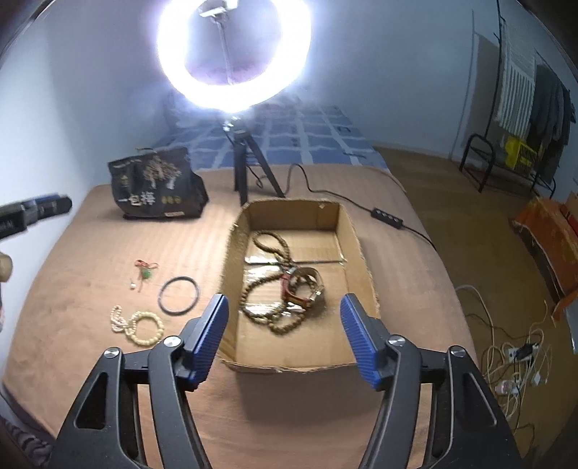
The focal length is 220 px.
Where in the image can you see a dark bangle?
(179, 296)

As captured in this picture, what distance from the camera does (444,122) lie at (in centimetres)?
131.3

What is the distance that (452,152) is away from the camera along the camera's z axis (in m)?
1.483

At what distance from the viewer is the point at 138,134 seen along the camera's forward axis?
78.1 centimetres

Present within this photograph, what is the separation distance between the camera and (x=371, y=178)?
54.8cm

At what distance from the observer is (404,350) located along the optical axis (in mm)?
67

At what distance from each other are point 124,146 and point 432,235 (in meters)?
1.425

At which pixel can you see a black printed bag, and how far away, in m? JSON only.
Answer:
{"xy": [155, 188], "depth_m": 0.410}

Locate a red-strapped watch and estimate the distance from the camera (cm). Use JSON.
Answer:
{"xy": [302, 289], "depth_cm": 31.3}

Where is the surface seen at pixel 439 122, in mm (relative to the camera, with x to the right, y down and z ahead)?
(1292, -979, 1329)

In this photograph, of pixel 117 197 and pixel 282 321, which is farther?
pixel 117 197

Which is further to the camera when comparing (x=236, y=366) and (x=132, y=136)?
(x=132, y=136)

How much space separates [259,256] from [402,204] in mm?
361

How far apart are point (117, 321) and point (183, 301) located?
130 millimetres

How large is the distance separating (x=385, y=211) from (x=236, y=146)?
335mm

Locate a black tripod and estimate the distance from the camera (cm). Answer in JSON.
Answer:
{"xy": [241, 171], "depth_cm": 39.2}

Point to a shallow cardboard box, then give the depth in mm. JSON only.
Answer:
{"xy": [356, 264], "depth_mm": 297}

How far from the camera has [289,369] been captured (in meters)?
0.179

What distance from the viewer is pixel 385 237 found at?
1.275 feet

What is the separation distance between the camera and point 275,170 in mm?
573

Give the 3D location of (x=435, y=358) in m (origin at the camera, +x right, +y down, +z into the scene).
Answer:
(0.059, 0.047, 0.063)

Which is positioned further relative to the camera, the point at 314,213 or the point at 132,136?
the point at 132,136
